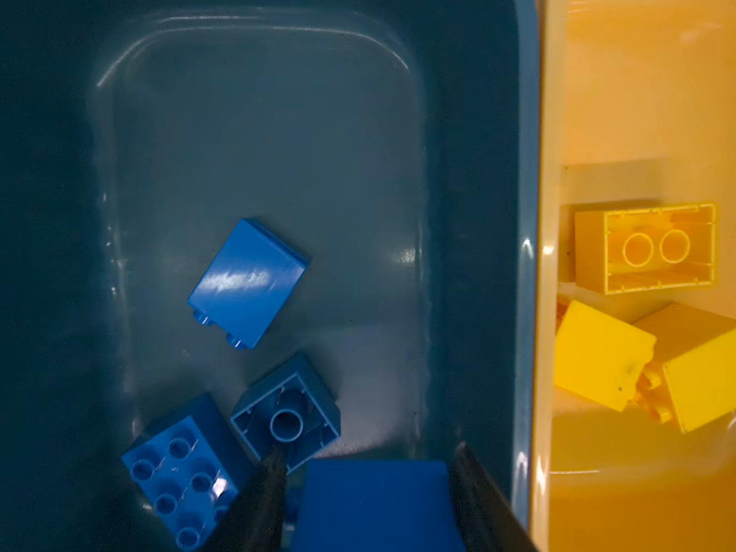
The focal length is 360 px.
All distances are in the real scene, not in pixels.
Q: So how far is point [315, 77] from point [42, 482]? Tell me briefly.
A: Straight-line distance, point [315, 77] to point [42, 482]: 0.168m.
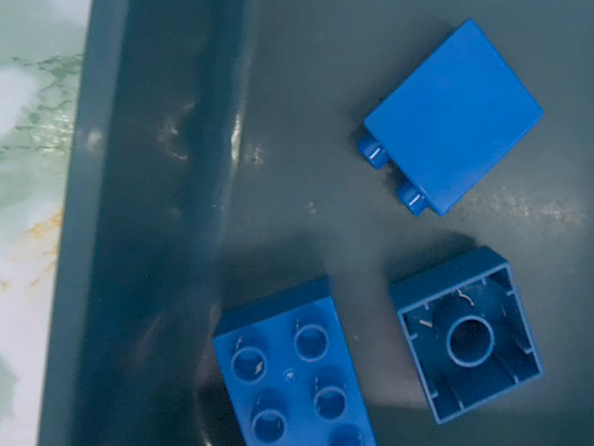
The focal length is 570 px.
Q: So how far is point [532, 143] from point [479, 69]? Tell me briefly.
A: Straight-line distance, point [532, 143] to point [479, 69]: 0.032m.
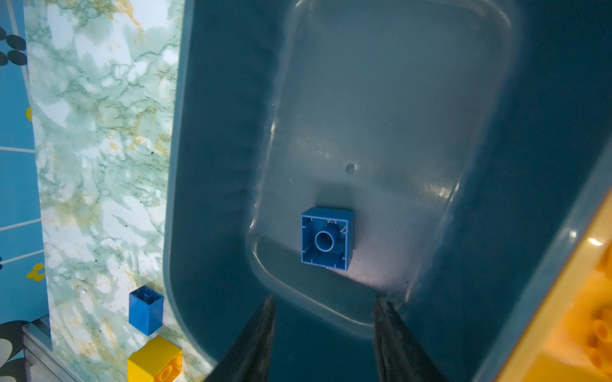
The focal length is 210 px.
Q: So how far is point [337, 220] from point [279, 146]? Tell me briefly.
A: Straight-line distance, point [337, 220] to point [279, 146]: 0.068m.
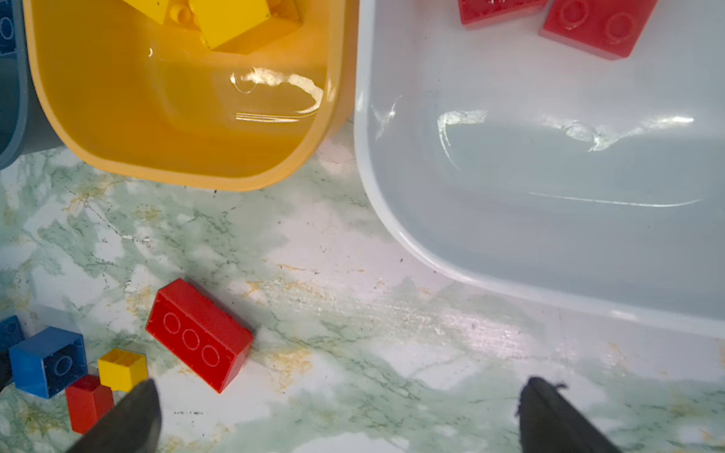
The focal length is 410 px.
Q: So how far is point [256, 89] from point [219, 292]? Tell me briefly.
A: Straight-line distance, point [256, 89] to point [219, 292]: 0.128m.
